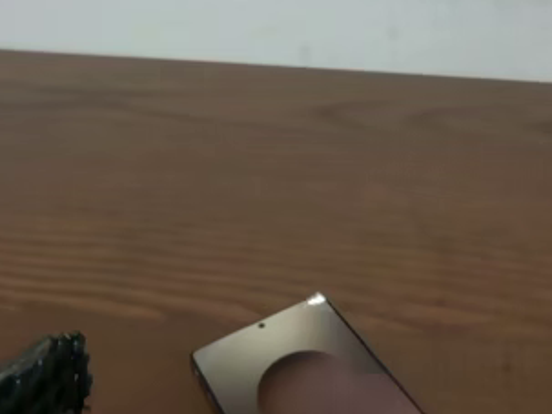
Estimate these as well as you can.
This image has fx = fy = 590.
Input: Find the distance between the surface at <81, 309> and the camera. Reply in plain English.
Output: The depth of the surface at <81, 309> is 341 mm.
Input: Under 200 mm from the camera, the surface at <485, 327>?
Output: No
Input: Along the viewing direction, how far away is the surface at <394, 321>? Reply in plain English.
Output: The image puts the surface at <394, 321> at a depth of 323 mm.
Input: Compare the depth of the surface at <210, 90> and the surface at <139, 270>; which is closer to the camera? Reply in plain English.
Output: In this photo, of the surface at <210, 90> and the surface at <139, 270>, the one closer to the camera is the surface at <139, 270>.
